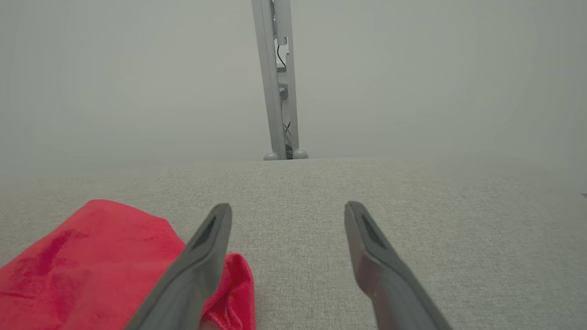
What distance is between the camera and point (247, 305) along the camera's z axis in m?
0.174

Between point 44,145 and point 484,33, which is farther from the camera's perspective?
point 44,145

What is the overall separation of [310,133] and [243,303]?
575mm

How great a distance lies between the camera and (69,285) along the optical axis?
16.3cm

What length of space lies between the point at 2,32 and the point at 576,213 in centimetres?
106.4

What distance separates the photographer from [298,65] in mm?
647

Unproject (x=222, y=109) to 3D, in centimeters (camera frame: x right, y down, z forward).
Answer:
(-17.1, -13.4, 68.2)

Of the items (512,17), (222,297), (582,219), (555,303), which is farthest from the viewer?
(512,17)

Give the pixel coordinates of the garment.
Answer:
(91,266)

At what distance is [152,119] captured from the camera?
2.281ft

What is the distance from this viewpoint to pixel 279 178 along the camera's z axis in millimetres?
369

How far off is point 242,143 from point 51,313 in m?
0.580

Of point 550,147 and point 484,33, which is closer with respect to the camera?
point 484,33

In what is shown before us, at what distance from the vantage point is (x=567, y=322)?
17.7 centimetres

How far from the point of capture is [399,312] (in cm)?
6.4

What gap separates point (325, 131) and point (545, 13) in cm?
50.0

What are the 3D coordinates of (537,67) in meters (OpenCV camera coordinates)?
(0.528, -0.210, 0.619)

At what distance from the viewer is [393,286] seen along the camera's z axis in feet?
0.231
